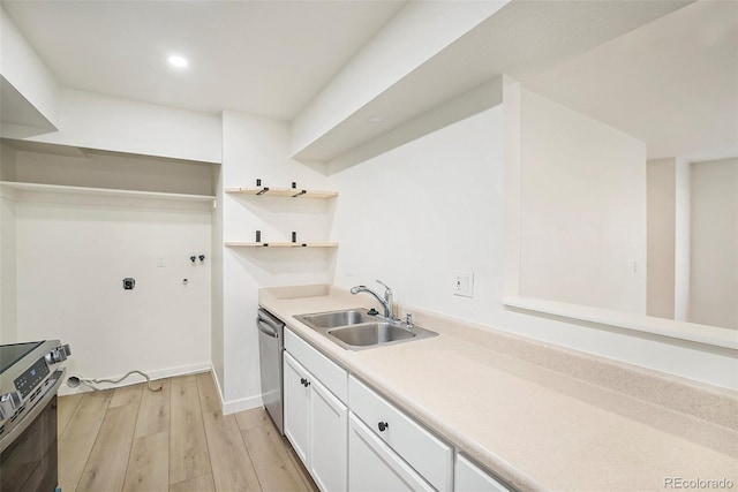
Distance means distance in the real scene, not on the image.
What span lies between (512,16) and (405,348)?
1328mm

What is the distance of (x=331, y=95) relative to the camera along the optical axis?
7.15 ft

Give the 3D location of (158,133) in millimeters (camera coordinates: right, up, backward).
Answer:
(-1697, 911, -2650)

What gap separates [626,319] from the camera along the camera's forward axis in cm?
108

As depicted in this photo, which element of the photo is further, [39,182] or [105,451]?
[39,182]

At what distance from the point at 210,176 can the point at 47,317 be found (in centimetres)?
182

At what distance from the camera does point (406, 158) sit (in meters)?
2.07

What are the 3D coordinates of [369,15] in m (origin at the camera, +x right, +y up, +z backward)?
(0.00, 1.10, -1.56)

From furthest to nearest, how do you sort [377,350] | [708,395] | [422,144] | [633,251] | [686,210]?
[686,210]
[633,251]
[422,144]
[377,350]
[708,395]

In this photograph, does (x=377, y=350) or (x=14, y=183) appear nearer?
(x=377, y=350)

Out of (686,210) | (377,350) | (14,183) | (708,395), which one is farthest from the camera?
(686,210)

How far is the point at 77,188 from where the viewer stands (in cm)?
267

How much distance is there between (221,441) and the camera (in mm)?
2250

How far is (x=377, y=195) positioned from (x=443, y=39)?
1208mm

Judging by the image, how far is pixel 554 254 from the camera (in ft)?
6.99

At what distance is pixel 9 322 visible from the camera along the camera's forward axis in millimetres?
2543

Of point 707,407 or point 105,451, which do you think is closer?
point 707,407

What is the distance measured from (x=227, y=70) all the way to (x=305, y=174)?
1.08 m

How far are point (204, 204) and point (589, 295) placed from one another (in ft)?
11.6

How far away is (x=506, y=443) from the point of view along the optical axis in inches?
31.0

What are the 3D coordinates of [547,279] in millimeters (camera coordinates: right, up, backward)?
(1138, -214, -2100)

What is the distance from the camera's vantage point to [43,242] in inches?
109

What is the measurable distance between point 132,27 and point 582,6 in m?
2.00
